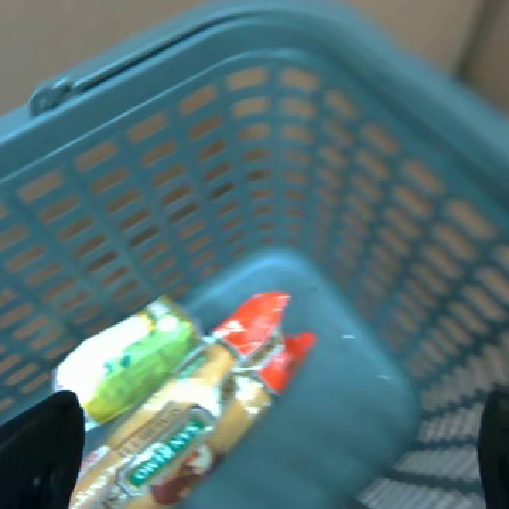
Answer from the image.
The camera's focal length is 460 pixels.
From the end effector fingertips to the green printed package it is 12.4 inches.
The green label at (166, 450) lies roughly 11.4 inches from the fingertips.
